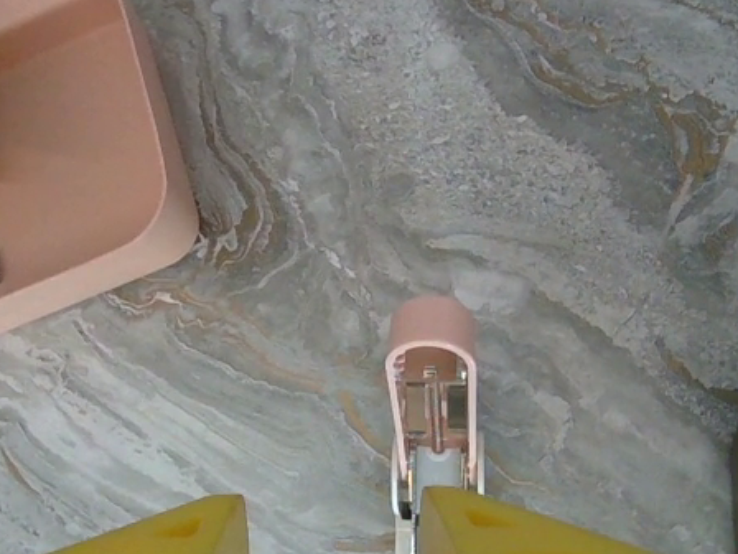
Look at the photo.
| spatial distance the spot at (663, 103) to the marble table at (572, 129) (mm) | 32 |
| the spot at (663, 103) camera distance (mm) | 229 |
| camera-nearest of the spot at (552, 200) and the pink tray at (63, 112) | spot at (552, 200) |
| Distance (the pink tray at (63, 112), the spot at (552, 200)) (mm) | 203 |
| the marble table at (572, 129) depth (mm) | 232 |
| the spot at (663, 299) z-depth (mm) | 215 |
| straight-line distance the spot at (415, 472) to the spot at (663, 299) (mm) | 98 |
